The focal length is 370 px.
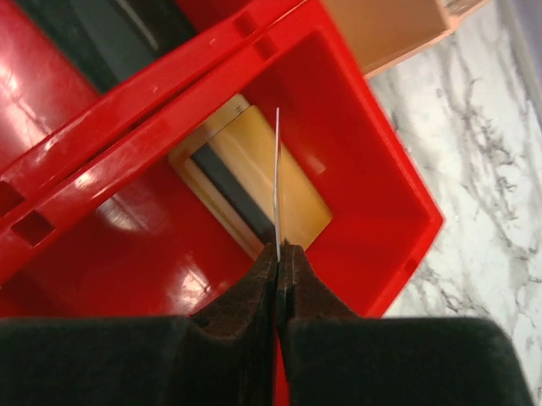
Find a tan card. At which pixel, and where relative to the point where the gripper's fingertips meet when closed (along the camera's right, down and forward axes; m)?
(298, 190), offset (0.012, -0.027, 0.070)

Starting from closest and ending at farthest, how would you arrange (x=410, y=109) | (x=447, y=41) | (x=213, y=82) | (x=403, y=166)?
(x=213, y=82) → (x=403, y=166) → (x=410, y=109) → (x=447, y=41)

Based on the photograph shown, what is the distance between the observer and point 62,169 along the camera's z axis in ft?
0.327

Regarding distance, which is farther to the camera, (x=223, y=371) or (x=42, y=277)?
(x=42, y=277)

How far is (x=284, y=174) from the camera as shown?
21.5cm

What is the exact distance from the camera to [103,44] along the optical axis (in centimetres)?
17.5

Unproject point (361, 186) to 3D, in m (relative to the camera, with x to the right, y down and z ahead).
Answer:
(0.048, -0.009, 0.190)

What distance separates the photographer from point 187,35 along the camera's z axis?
0.194 m

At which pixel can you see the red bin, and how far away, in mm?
(378, 203), 188 mm

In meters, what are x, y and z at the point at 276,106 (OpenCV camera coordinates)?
(0.003, -0.050, 0.193)

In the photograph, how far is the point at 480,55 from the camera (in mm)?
327

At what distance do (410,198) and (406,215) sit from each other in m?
0.013

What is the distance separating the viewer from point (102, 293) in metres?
0.175

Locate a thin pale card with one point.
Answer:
(277, 178)

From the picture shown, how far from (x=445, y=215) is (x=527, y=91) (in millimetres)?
192

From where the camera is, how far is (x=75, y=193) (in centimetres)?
10.0

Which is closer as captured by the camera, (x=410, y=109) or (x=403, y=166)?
(x=403, y=166)

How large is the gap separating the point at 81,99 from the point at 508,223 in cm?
37.0

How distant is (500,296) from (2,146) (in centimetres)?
39.3

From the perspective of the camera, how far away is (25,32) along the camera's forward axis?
0.162 metres
